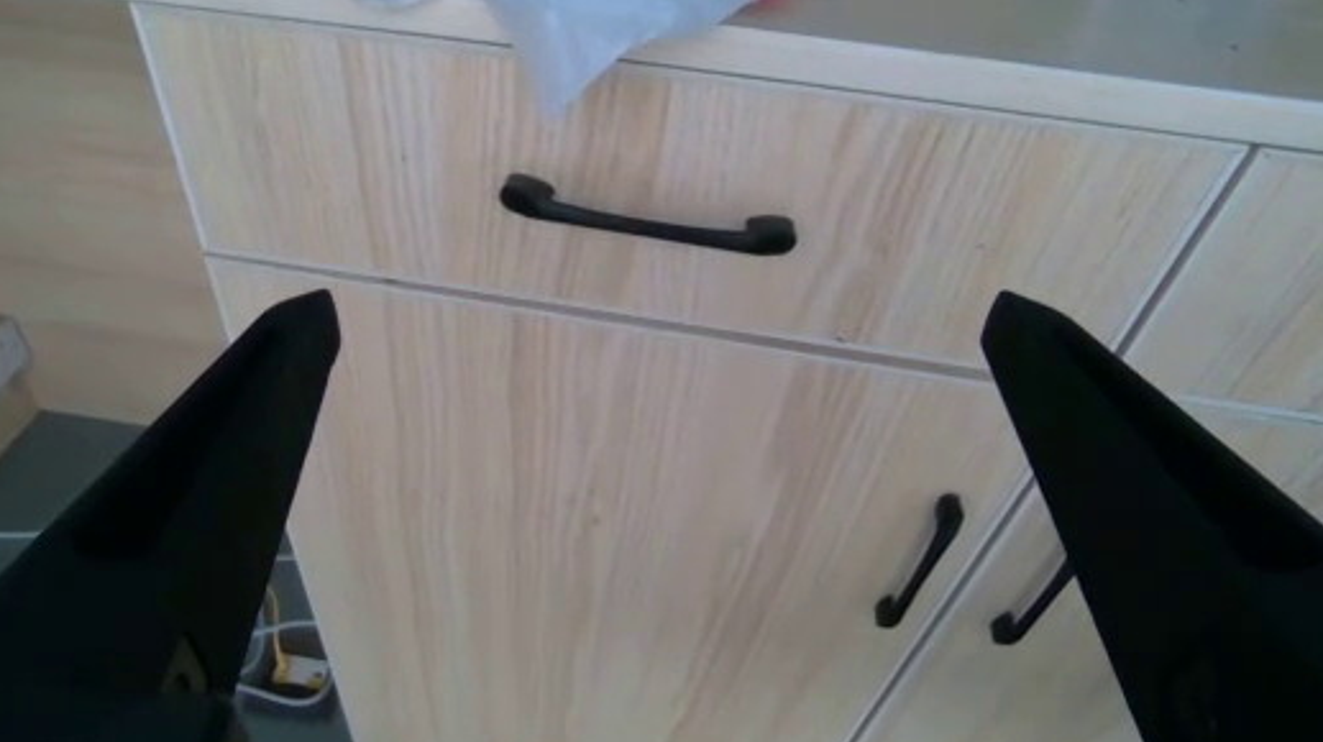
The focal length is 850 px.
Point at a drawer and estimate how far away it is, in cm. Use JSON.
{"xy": [354, 134], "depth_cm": 36.3}
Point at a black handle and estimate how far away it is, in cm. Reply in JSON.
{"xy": [763, 236], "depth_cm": 35.3}
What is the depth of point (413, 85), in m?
0.344
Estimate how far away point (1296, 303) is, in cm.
35.2
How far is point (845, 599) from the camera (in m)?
0.541
